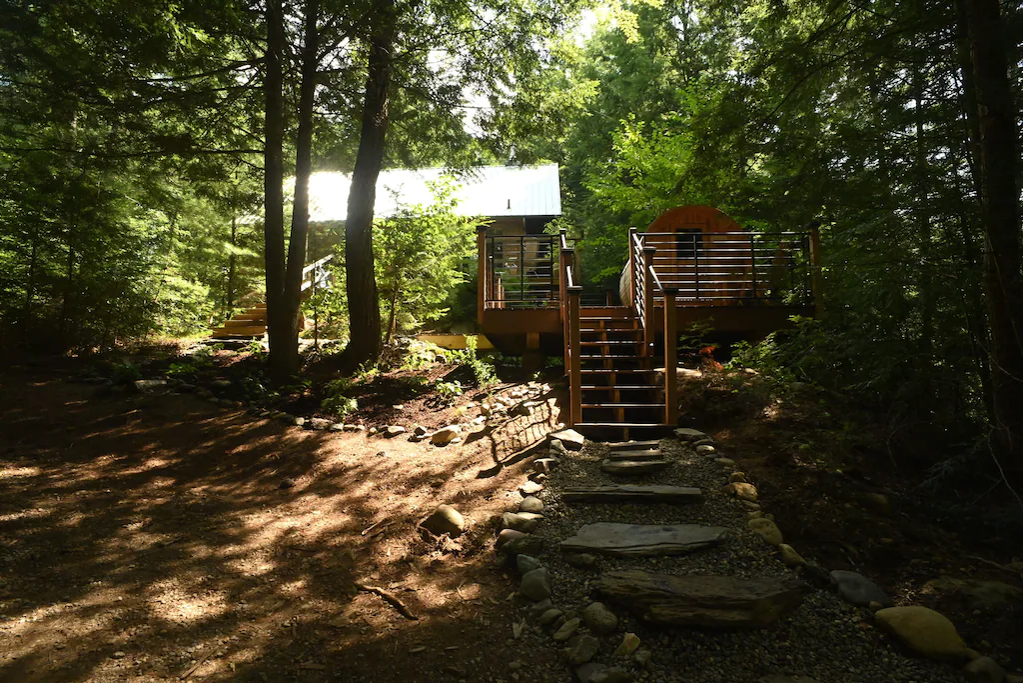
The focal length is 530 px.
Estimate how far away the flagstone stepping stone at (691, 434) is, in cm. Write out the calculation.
Edge pixels: (675, 433), (707, 436)
Actual span ≈ 33.0 cm
Apparent span = √((707 - 675)² + (436 - 433)²) = 32 px
Depth = focal length × actual span / apparent span = 530 × 33.0 / 32 = 546.6 cm
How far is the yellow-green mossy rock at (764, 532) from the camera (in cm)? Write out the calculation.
Edge pixels: (752, 519), (782, 542)
Actual span ≈ 26.7 cm
Apparent span = √((782 - 752)² + (542 - 519)²) = 38 px
Depth = focal length × actual span / apparent span = 530 × 26.7 / 38 = 372.4 cm
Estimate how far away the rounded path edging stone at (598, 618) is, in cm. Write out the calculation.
Edge pixels: (586, 606), (613, 632)
Actual span ≈ 20.8 cm
Apparent span = √((613 - 586)² + (632 - 606)²) = 37 px
Depth = focal length × actual span / apparent span = 530 × 20.8 / 37 = 297.9 cm
